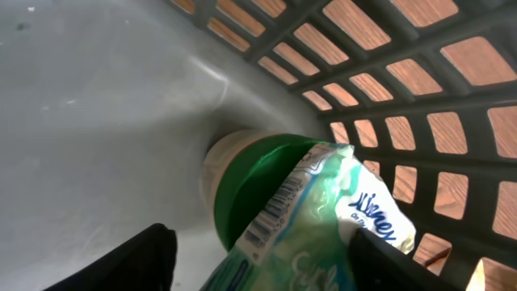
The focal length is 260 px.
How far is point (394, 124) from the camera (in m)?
0.14
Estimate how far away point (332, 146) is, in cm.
8.3
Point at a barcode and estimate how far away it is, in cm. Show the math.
Pixel: (266, 225)
Edges: (252, 243), (301, 181)
Apparent size = sqrt((301 - 252)^2 + (243 - 181)^2) = 79 px
Real size ≈ 2.3 cm
Distance from the camera = focal length * real size / apparent size = 260 * 2.3 / 79 = 7.6 cm
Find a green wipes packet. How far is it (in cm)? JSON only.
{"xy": [331, 199], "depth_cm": 7.6}
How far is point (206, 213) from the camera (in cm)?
17.9
